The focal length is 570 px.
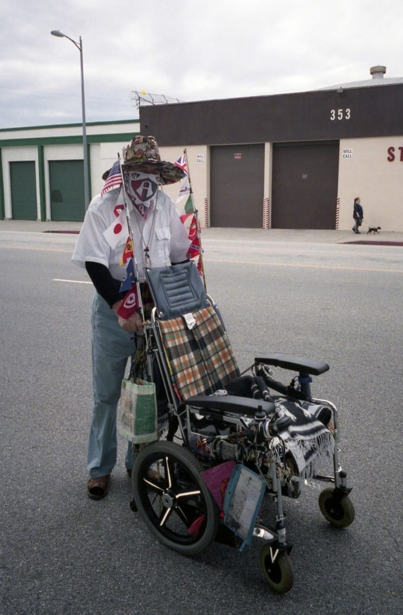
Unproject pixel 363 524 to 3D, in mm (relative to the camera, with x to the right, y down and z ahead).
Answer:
(861, 1152, 3061)

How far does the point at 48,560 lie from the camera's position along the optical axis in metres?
2.81

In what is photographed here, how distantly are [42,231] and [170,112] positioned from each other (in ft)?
29.7

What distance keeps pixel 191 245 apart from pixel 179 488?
1.44m

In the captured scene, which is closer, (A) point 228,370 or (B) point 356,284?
(A) point 228,370

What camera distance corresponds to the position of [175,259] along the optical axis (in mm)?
3571

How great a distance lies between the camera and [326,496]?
3.06m

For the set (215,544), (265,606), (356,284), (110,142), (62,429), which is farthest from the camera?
(110,142)

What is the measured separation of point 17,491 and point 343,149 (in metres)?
24.9

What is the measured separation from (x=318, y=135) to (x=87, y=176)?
41.6 ft

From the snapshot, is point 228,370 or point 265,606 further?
point 228,370

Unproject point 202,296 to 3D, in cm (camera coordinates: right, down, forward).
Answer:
(1, -6, 334)

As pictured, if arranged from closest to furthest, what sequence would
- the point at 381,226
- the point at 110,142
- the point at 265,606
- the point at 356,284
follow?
the point at 265,606 → the point at 356,284 → the point at 381,226 → the point at 110,142

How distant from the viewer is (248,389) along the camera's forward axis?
3.20 meters

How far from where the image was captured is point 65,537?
3.00m

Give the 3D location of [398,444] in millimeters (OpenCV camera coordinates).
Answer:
(1352, 938, 3945)

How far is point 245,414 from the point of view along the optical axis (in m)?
2.62

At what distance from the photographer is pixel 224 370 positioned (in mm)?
3243

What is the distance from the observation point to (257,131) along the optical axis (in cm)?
2737

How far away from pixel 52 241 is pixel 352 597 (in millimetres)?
17666

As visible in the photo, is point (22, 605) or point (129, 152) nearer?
point (22, 605)

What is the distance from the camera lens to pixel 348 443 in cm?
399

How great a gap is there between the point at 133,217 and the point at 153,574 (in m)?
1.83
